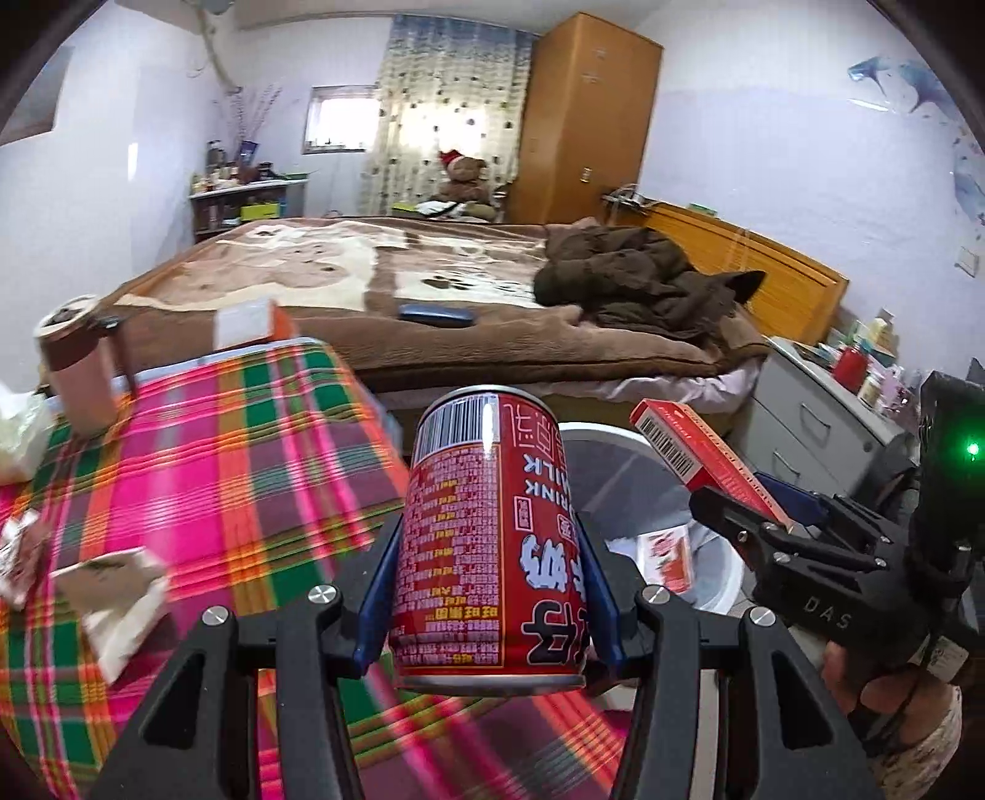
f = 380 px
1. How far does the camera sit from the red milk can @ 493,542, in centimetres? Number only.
8.1
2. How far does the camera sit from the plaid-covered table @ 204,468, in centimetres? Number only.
25.0
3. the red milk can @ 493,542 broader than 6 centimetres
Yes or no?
No
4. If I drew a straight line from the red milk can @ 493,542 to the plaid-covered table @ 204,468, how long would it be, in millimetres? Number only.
290
